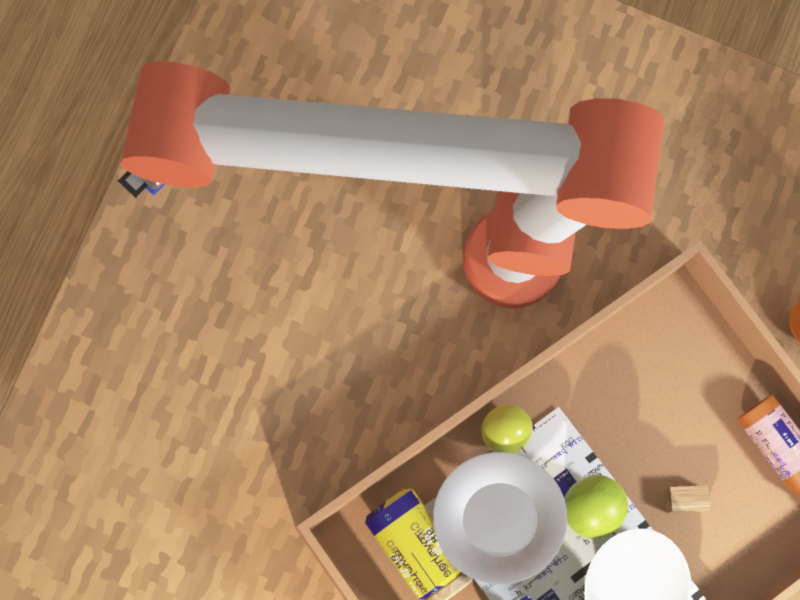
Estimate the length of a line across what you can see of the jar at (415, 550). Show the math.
Real size ≈ 5.8 cm
Endpoints: (395, 565), (435, 537)
Size in the image = sqrt((435 - 395)^2 + (565 - 537)^2) = 49 px
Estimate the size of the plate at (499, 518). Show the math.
Real size ≈ 15.5 cm
Endpoints: (433, 518), (566, 518)
Size in the image = 566 - 433 = 133 px
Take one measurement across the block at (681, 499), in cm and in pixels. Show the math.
Real size ≈ 5.1 cm
Endpoints: (666, 500), (708, 498)
Size in the image = sqrt((708 - 666)^2 + (500 - 498)^2) = 42 px
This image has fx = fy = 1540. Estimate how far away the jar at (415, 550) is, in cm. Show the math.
Depth = focal length * real size / size in the image = 1540 * 5.8 / 49 = 182.3 cm
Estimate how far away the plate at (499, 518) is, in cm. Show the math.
Depth = focal length * real size / size in the image = 1540 * 15.5 / 133 = 179.5 cm
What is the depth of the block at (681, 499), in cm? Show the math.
Depth = focal length * real size / size in the image = 1540 * 5.1 / 42 = 187.0 cm
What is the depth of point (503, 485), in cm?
182.6
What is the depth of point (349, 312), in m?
1.913
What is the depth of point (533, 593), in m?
1.839
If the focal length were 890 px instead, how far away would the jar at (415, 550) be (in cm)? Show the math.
Depth = focal length * real size / size in the image = 890 * 5.8 / 49 = 105.3 cm
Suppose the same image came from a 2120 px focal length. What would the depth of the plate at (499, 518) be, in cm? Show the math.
Depth = focal length * real size / size in the image = 2120 * 15.5 / 133 = 247.1 cm
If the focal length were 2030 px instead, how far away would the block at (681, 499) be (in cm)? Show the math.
Depth = focal length * real size / size in the image = 2030 * 5.1 / 42 = 246.5 cm
